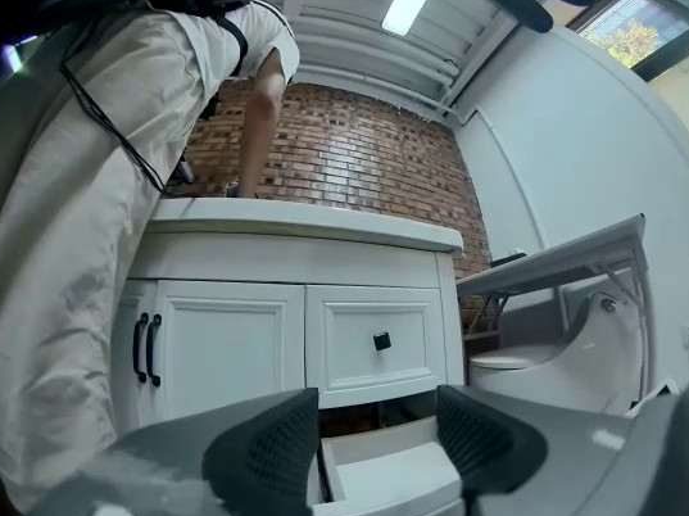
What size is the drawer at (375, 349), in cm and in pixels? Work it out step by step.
Actual span ≈ 21.2 cm
Edge pixels: (375, 288), (375, 401)
Span in pixels = 401 - 288 = 113 px
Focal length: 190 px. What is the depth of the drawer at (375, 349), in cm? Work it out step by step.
Distance from the camera = focal length · actual span / span in pixels = 190 · 21.2 / 113 = 35.6 cm
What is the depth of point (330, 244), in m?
0.365
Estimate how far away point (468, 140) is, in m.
1.273
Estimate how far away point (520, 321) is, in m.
0.928
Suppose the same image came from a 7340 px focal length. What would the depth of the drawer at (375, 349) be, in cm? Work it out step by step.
Distance from the camera = focal length · actual span / span in pixels = 7340 · 21.2 / 113 = 1377.1 cm
